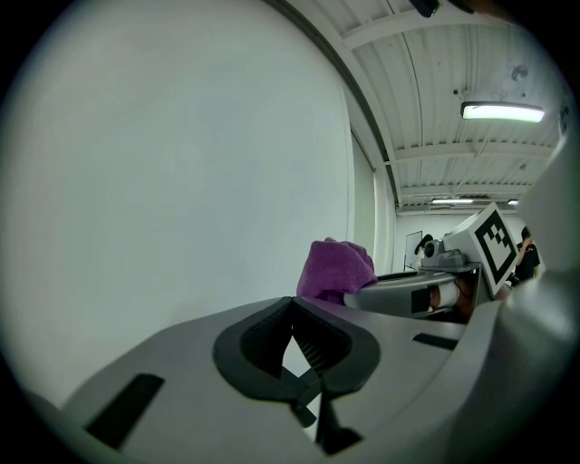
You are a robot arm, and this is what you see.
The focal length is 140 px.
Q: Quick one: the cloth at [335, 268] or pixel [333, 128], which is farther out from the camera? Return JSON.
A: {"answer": "pixel [333, 128]"}
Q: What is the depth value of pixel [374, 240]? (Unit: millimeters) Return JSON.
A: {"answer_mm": 2154}
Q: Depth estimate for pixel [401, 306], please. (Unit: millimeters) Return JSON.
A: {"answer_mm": 82}
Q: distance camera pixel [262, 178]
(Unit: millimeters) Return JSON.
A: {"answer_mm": 297}
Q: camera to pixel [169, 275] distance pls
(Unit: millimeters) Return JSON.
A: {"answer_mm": 171}
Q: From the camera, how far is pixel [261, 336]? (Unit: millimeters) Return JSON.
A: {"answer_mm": 67}
